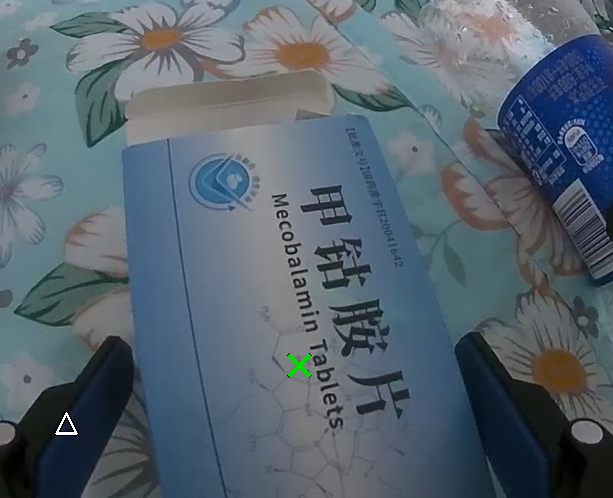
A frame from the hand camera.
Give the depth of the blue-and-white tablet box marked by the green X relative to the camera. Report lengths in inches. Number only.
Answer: 3.7
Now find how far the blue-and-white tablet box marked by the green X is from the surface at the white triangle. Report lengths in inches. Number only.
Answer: 2.0
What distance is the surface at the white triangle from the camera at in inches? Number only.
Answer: 3.1
